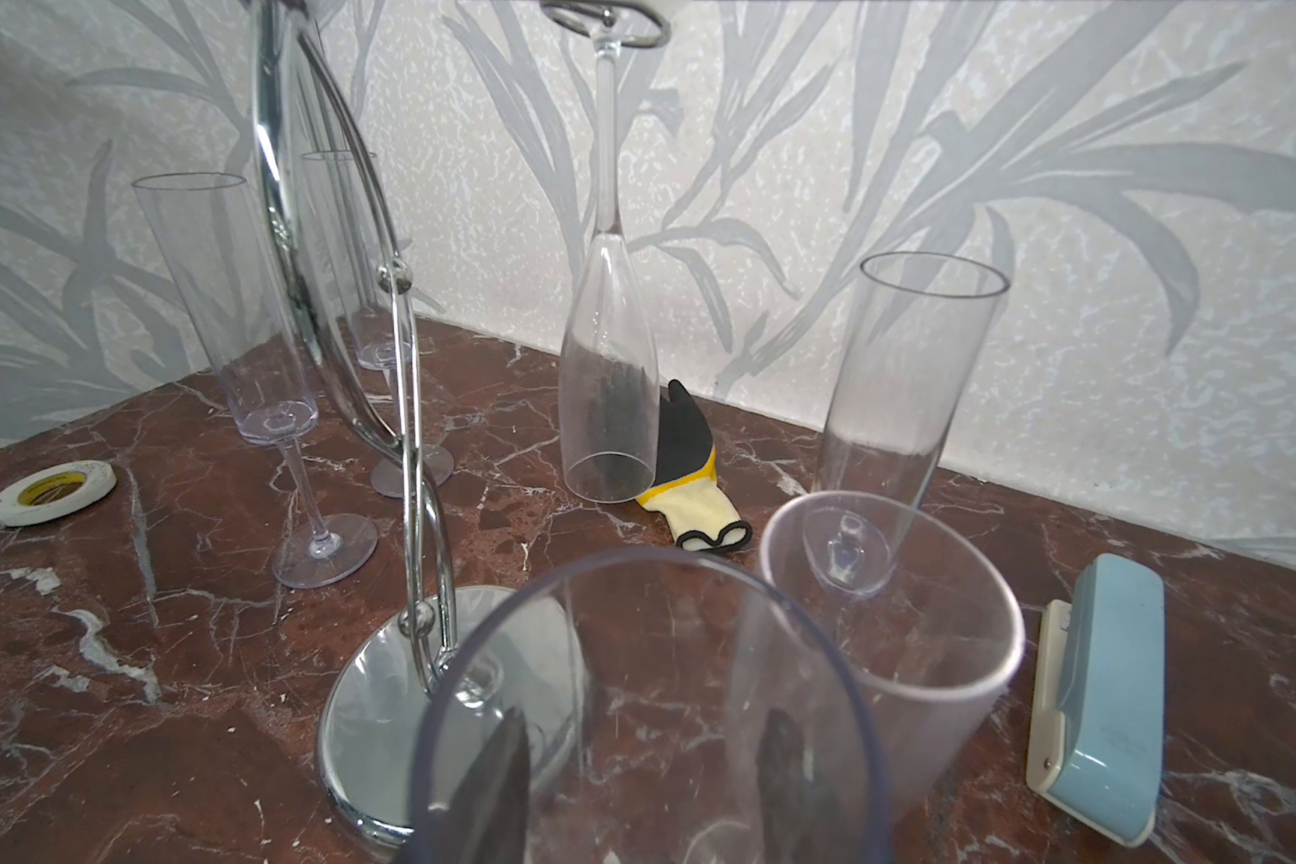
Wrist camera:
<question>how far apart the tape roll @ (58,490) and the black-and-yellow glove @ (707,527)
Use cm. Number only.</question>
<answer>54.6</answer>
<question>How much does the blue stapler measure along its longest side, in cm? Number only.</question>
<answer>15.0</answer>
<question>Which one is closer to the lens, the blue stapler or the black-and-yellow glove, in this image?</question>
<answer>blue stapler</answer>
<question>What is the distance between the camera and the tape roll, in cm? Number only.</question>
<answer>42.6</answer>
